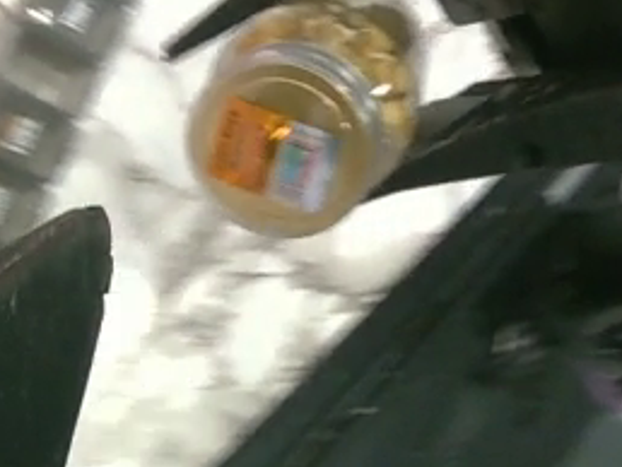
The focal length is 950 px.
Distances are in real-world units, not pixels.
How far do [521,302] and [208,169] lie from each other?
39.7 centimetres

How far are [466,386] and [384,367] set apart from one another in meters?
0.060

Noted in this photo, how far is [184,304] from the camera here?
43.2 cm

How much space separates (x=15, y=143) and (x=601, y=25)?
237mm

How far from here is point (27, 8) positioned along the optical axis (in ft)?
1.245

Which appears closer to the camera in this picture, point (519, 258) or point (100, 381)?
point (100, 381)

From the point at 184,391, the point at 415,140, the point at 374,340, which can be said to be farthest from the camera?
the point at 374,340

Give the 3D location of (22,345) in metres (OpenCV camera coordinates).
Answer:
(-0.035, 0.013, 0.123)

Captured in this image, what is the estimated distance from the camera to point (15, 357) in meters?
0.121

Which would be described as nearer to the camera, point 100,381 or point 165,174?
point 100,381

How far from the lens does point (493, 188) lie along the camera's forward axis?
22.46 inches

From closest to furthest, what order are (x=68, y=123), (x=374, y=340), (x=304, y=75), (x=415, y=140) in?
(x=304, y=75) < (x=415, y=140) < (x=68, y=123) < (x=374, y=340)

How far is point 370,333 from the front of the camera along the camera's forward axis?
19.52 inches

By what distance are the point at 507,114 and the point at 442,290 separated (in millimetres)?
310

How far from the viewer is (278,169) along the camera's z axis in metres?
0.198

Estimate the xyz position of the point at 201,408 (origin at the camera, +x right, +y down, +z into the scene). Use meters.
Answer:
(-0.046, 0.075, 0.431)

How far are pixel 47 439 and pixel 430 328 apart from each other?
40.4 cm

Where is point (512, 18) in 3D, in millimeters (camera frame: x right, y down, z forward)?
(56, -60, 254)

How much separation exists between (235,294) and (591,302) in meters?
0.245

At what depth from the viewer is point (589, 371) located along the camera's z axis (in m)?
0.597

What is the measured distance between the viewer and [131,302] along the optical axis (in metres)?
0.416

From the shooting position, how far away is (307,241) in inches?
18.77

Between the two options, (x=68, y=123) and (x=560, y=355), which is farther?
(x=560, y=355)
